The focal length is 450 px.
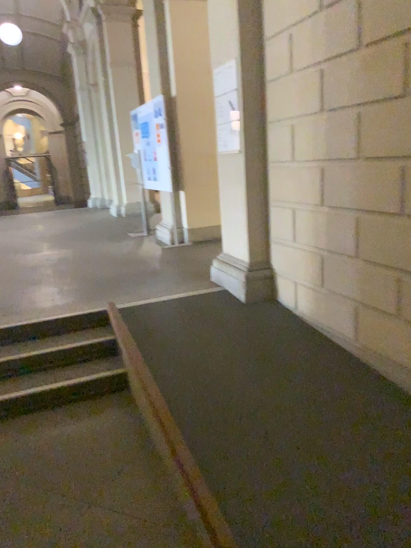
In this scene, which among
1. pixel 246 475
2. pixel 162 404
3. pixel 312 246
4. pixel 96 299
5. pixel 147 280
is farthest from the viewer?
pixel 147 280

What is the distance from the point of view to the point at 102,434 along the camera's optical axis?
2656 mm

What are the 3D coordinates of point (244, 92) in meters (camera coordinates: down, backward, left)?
(-1.34, -3.46, -0.30)

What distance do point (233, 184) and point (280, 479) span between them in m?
2.58

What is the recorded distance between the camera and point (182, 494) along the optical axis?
2.12 meters

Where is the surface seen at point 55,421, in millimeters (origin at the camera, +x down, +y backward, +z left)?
(958, -2830, 928)

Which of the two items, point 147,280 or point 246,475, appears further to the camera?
point 147,280

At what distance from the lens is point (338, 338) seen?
3.00 m

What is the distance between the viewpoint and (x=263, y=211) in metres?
3.63

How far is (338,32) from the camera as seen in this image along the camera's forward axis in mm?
2576

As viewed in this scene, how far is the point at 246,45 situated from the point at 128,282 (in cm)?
234

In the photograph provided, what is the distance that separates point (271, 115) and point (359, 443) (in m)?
2.34

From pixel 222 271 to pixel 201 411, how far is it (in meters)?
1.95

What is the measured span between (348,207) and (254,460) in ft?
5.06

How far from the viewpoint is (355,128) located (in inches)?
101

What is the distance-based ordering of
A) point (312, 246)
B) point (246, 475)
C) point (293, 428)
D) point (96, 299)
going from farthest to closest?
point (96, 299) → point (312, 246) → point (293, 428) → point (246, 475)

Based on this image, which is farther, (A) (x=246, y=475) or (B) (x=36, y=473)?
(B) (x=36, y=473)

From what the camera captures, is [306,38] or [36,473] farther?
[306,38]

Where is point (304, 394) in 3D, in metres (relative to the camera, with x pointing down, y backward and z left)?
(0.68, -2.45, -0.54)

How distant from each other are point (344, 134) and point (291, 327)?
1358mm

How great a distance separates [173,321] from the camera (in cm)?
340

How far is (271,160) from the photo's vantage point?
11.5 ft

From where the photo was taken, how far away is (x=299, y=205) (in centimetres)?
324
